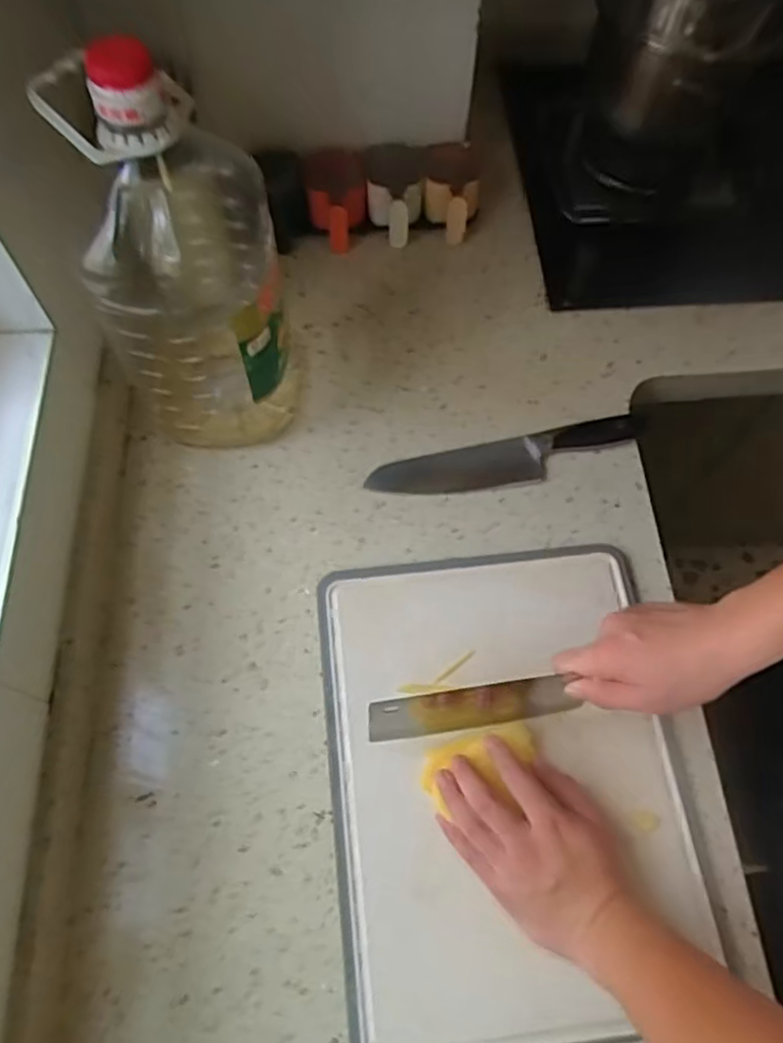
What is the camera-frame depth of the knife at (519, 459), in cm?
69.7
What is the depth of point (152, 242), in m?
0.515
